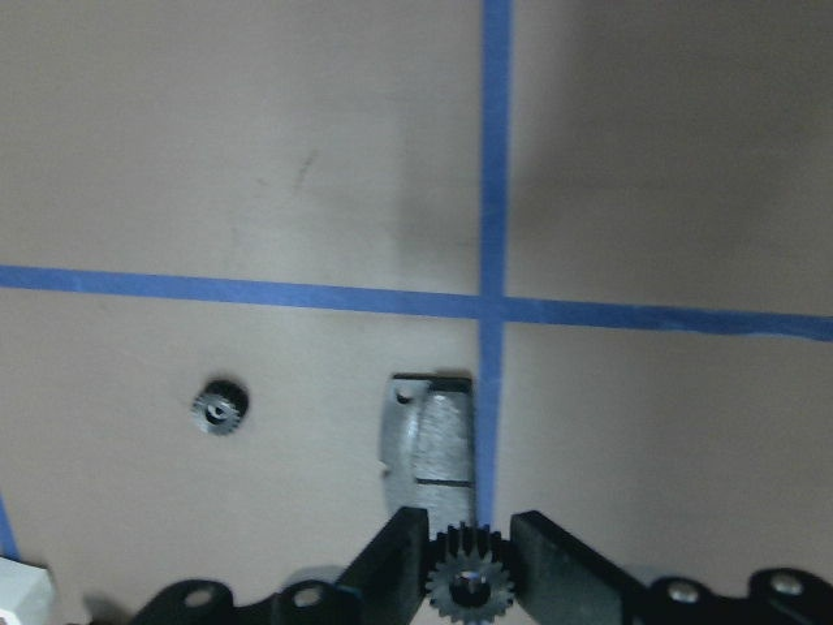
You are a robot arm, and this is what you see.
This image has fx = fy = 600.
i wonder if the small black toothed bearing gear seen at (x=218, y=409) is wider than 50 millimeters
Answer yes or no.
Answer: no
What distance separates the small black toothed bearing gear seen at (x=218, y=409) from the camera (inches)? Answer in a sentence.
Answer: In this image, the depth of the small black toothed bearing gear seen at (x=218, y=409) is roughly 10.1 inches.
